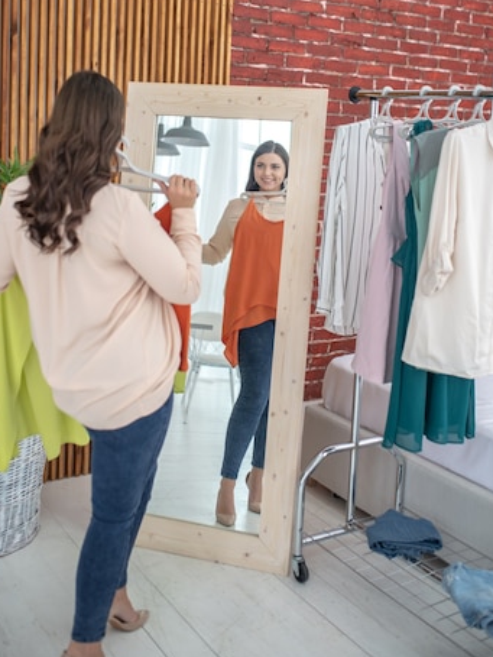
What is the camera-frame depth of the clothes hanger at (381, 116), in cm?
295.3
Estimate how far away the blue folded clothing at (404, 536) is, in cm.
285.7
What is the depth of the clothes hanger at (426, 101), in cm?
290.2
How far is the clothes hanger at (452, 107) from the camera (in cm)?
293.6
